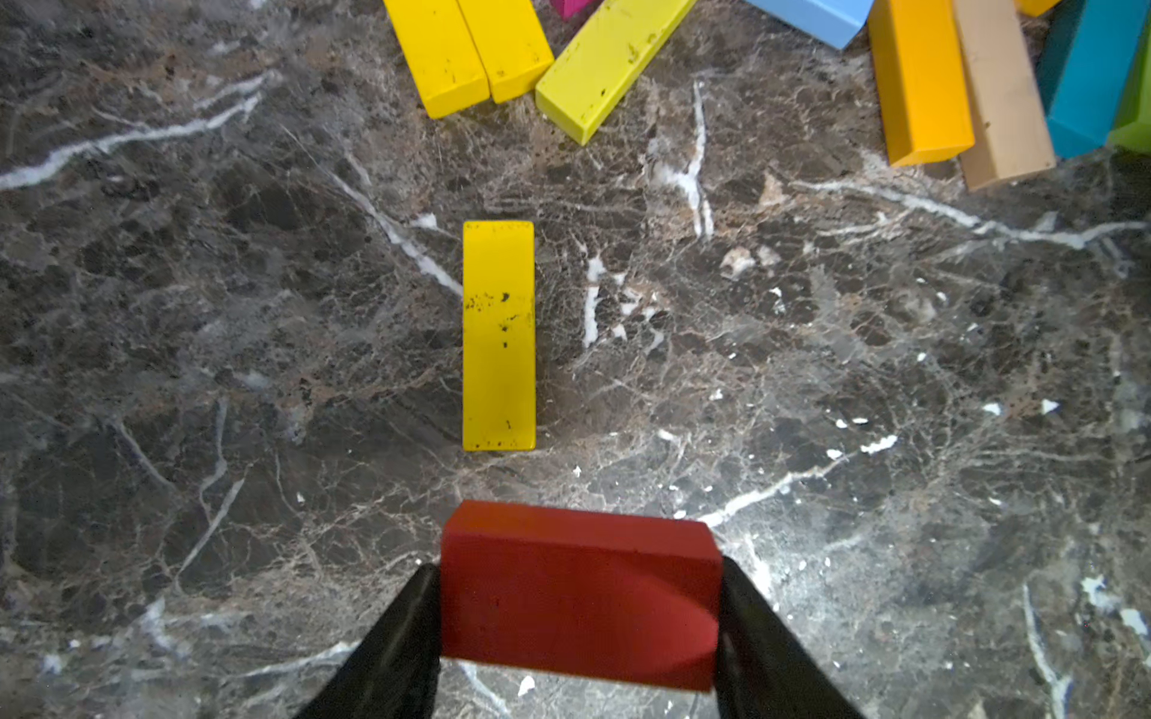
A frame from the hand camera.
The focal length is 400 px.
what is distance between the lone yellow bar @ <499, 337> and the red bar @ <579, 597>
10.2 centimeters.
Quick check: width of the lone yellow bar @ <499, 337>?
3.0 centimeters.
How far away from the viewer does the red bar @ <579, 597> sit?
8.7 centimeters.
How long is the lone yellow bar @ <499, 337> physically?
9.0 centimeters.
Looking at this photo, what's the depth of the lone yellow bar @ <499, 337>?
16.7 centimeters.
